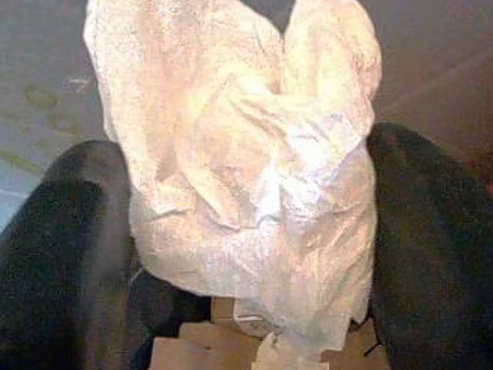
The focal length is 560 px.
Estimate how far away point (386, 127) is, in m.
0.086
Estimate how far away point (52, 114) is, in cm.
25.6
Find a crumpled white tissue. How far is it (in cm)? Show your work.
Location: (240, 166)
Edge pixels: (119, 145), (365, 152)
Size in pixels = sqrt((365 - 119)^2 + (152 - 145)^2) = 246 px
Actual size: about 3.8 cm
Distance = focal length * actual size / size in pixels = 560 * 3.8 / 246 = 8.7 cm
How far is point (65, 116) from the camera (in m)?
0.258
